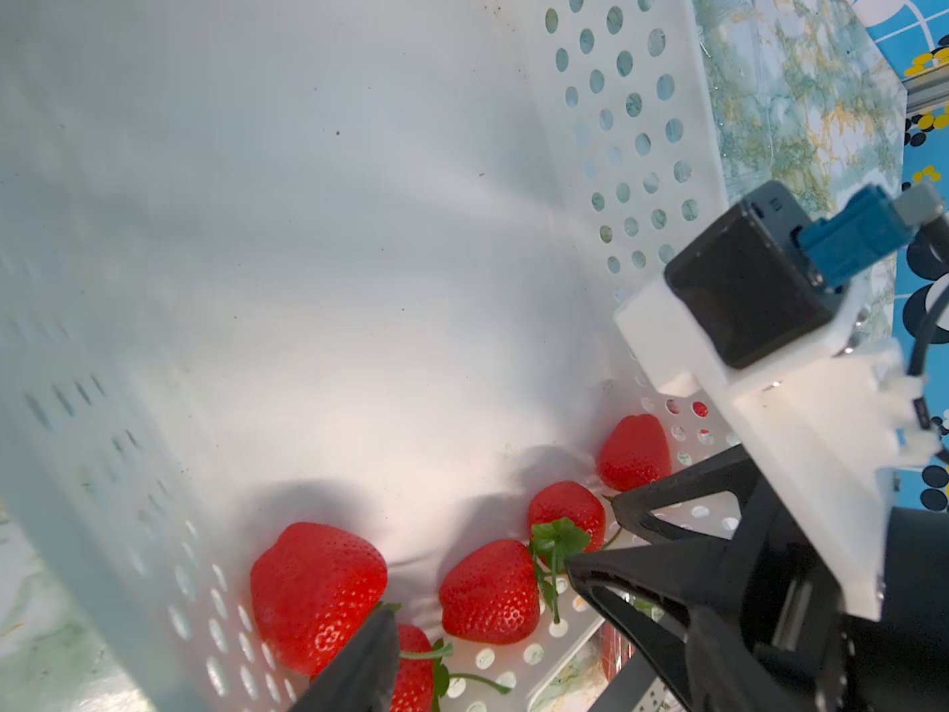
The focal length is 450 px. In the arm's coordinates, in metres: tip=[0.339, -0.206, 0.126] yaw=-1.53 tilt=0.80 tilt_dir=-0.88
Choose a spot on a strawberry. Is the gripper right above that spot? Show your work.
Strawberry: pixel (316, 591)
Going straight down, the gripper lands at: (359, 509)
Offset right in the picture ~ -0.023 m
Offset up in the picture ~ -0.016 m
Picture right, in the arm's axes = (cos(yaw), sin(yaw)) = (cos(-1.53), sin(-1.53)) = (0.041, -0.999)
Picture up, in the arm's axes = (-sin(yaw), cos(yaw)) = (0.999, 0.041)
Move = offset right * picture right + offset up * picture up = -0.023 * (0.041, -0.999) + (-0.016) * (0.999, 0.041) = (-0.017, 0.022) m
Goal = tip + move = (0.339, -0.206) + (-0.017, 0.022) = (0.322, -0.184) m
Length of the move = sqrt((-0.017)**2 + 0.022**2) = 0.028 m
Lined up (within 0.02 m)? 0.028 >= 0.02, so no
